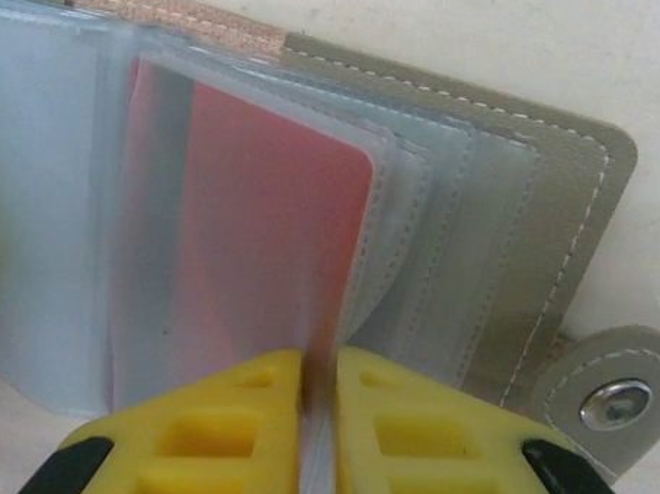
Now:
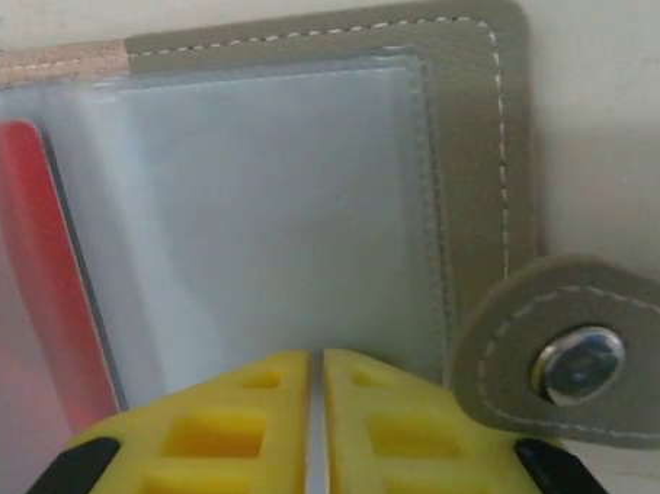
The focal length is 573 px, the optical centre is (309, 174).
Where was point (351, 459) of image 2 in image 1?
on the gripper
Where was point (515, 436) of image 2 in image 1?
on the gripper
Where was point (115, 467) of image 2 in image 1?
on the gripper
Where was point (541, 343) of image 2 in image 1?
moved
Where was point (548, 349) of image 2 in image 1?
moved
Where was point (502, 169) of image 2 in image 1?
moved
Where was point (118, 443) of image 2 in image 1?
on the gripper
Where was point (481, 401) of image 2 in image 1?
on the gripper
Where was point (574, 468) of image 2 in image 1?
on the gripper
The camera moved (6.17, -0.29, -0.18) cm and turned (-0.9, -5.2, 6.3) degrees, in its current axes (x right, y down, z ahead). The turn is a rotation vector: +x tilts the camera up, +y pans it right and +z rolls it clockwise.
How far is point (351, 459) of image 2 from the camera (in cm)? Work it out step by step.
Same point in image 1: it moves with the camera, so can't triangulate
Estimated depth ≈ 6.0 cm
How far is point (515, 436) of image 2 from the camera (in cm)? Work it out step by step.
Same point in image 1: it moves with the camera, so can't triangulate
Estimated depth ≈ 6.5 cm
